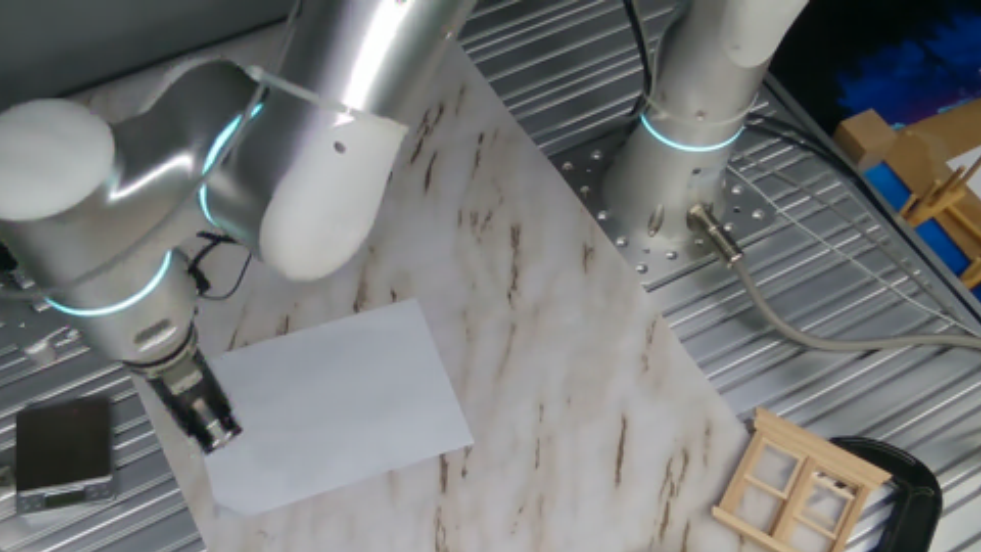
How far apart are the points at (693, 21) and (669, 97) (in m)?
0.097
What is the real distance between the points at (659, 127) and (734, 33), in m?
0.169
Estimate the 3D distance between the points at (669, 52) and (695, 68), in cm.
3.9
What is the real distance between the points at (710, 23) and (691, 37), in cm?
3.4
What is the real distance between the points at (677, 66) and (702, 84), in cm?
3.3
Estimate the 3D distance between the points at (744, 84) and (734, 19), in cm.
10.8
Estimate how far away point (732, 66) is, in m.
0.963
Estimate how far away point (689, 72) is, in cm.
98.9
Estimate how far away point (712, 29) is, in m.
0.934
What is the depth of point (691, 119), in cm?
103.6
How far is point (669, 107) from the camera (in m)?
1.041
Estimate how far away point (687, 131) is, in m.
1.053
